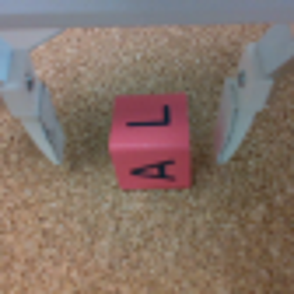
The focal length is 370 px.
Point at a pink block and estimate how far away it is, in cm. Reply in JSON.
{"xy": [148, 141], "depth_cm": 17.0}
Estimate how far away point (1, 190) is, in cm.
19.8
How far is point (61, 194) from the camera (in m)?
0.19
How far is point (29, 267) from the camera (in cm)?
17.3
